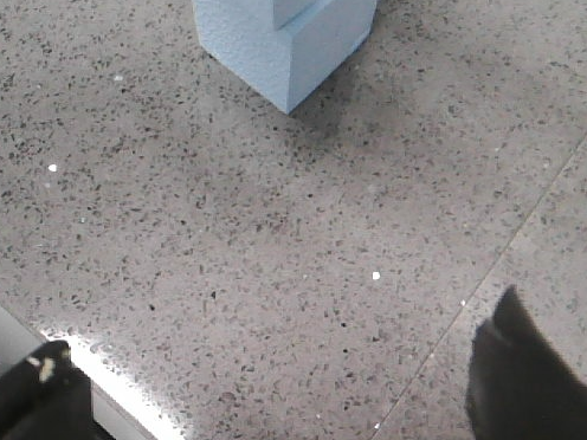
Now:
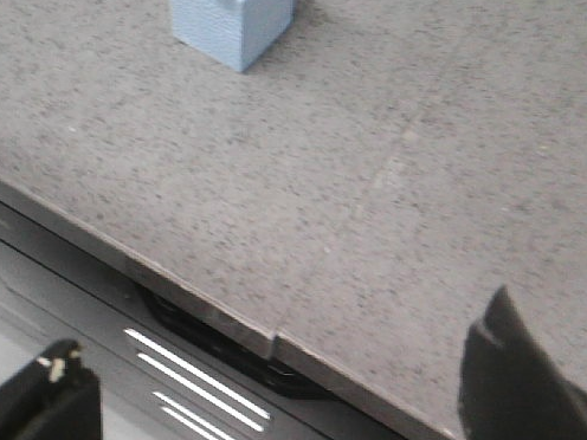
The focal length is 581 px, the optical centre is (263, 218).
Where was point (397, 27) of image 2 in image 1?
[524, 55]
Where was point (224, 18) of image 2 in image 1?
[266, 48]
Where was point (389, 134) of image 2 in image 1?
[493, 238]
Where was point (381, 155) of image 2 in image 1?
[474, 272]
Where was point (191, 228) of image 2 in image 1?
[189, 365]
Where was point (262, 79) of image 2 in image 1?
[315, 127]
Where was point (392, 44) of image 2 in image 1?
[514, 83]
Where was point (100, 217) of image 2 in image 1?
[69, 327]
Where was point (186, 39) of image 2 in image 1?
[216, 54]
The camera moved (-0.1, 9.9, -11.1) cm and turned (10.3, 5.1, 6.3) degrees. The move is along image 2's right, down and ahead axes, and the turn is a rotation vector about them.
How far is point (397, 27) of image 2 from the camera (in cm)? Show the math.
Same point in image 1: (524, 55)
Lens distortion: small
Without the rotation = (524, 55) rotated by (-10.3, -5.1, -6.3) degrees = (444, 144)
Shift in y = 144 - 27 = 117 px
Pixels from centre = 144 - 218 = -74 px
Depth = (focal length * move down - pixels from centre * move ahead) / shift = (581 * 9.9 - (-74) * (-11.1)) / 117 = (5751.9 - 821.4) / 117 = 4930.5 / 117 = 42.1 cm
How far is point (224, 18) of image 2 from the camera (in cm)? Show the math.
Same point in image 1: (266, 48)
Lens distortion: small
Without the rotation = (266, 48) rotated by (-10.3, -5.1, -6.3) degrees = (202, 160)
Shift in y = 160 - 18 = 142 px
Pixels from centre = 160 - 218 = -58 px
Depth = (focal length * move down - pixels from centre * move ahead) / shift = (581 * 9.9 - (-58) * (-11.1)) / 142 = (5751.9 - 643.8) / 142 = 5108.1 / 142 = 36.0 cm
